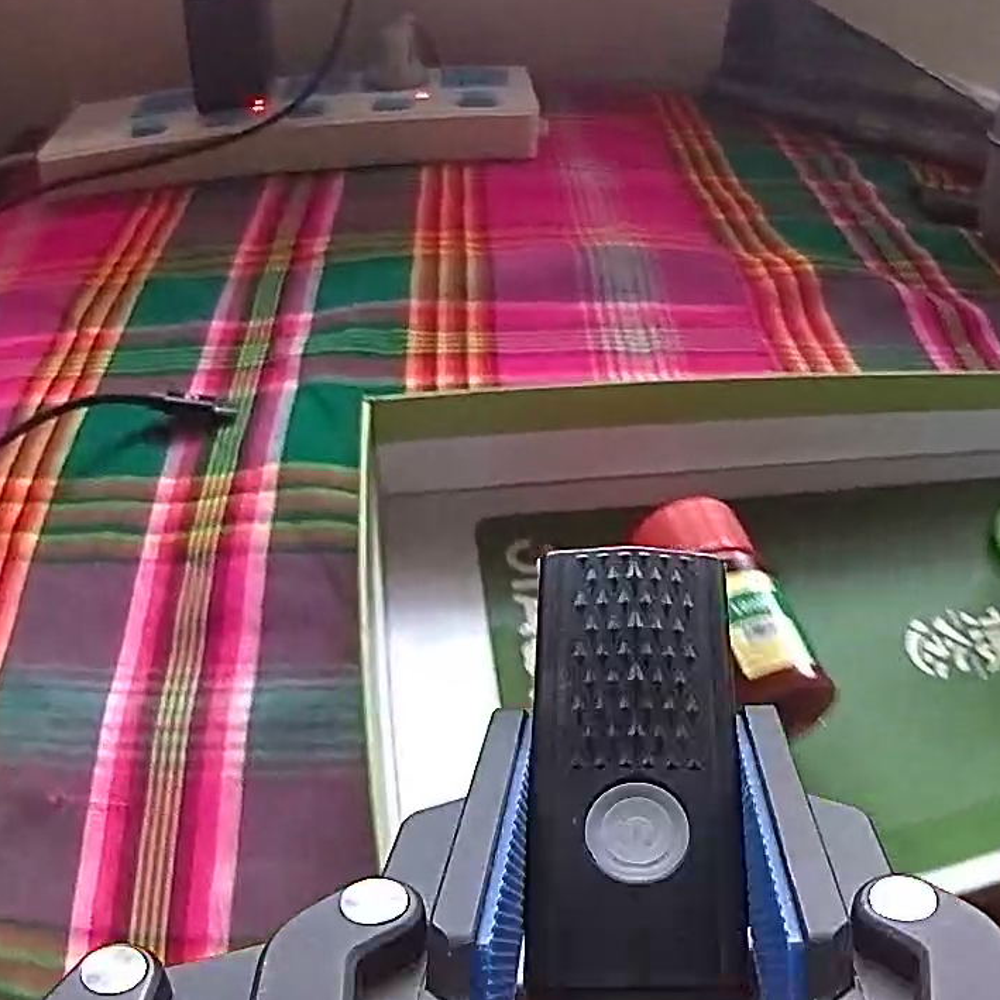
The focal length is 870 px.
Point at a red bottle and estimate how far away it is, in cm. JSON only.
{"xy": [772, 656], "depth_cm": 17.8}
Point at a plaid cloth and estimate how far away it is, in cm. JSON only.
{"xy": [90, 720], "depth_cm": 18.0}
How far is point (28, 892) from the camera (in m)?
0.148
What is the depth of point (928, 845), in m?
0.183
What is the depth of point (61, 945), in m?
0.142
